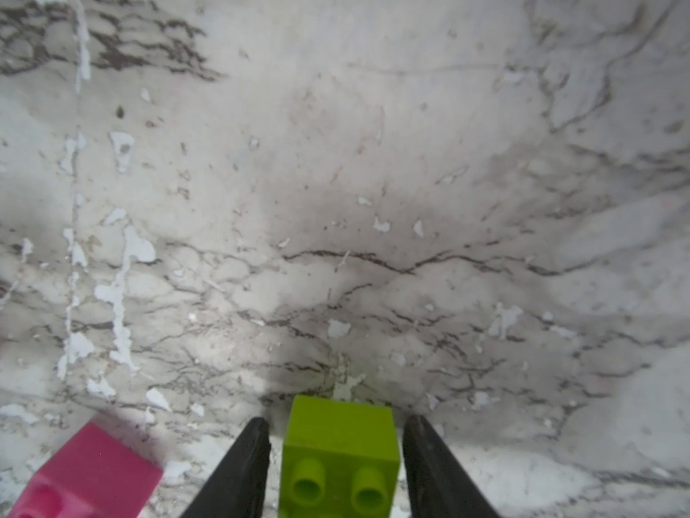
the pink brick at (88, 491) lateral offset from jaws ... 7.4 cm to the left.
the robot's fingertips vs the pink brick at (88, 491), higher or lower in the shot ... Higher.
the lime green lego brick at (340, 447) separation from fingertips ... 2.4 cm.
